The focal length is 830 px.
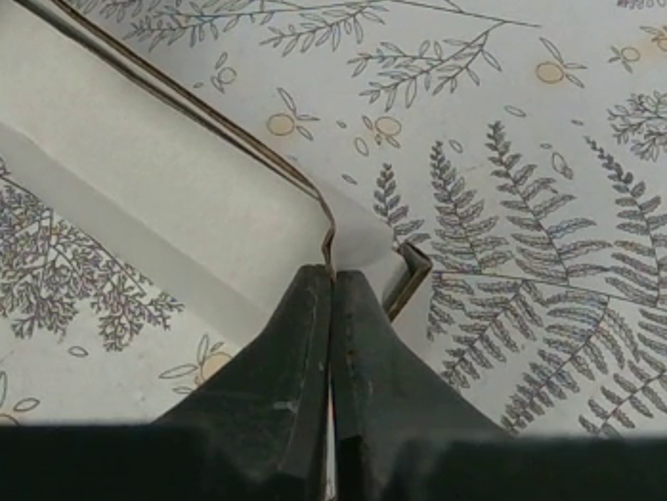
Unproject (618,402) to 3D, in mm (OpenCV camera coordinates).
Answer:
(76, 40, 225)

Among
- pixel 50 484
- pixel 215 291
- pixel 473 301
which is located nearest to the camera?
pixel 50 484

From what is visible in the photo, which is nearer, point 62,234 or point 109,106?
point 109,106

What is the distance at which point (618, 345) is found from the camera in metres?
0.231

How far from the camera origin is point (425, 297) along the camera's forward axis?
0.781ft

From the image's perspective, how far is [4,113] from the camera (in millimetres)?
177

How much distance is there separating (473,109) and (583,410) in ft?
0.319

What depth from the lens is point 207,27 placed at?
0.278 m

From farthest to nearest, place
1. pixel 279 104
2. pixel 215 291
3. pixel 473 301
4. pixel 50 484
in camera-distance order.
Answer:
pixel 279 104 → pixel 473 301 → pixel 215 291 → pixel 50 484

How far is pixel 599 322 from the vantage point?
0.233 m

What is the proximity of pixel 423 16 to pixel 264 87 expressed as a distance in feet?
0.195

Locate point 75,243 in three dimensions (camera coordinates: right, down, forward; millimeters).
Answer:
(-78, -2, 251)

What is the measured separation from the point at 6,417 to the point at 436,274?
0.126m

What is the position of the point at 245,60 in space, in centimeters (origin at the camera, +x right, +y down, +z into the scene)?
(-2.9, -6.4, 27.2)

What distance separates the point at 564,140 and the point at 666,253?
0.045 meters

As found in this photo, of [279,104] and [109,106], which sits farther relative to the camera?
[279,104]

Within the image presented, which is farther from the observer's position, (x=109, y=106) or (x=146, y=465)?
(x=109, y=106)

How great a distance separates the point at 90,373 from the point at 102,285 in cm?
2.6

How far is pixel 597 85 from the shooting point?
0.262 metres

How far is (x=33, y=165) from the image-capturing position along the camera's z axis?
185 mm

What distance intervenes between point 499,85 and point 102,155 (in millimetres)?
142

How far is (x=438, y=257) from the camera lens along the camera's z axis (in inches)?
9.56

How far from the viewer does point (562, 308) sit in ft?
0.771
